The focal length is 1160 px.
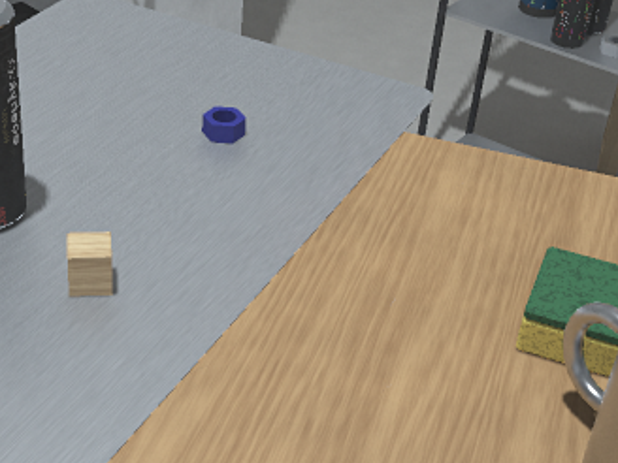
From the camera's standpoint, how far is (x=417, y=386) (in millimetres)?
600

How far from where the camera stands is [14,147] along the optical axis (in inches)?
25.74

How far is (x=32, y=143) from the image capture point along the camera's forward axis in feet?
2.49

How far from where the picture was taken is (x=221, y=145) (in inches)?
30.62

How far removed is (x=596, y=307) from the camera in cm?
55.6

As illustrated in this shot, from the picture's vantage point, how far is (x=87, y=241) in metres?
0.63
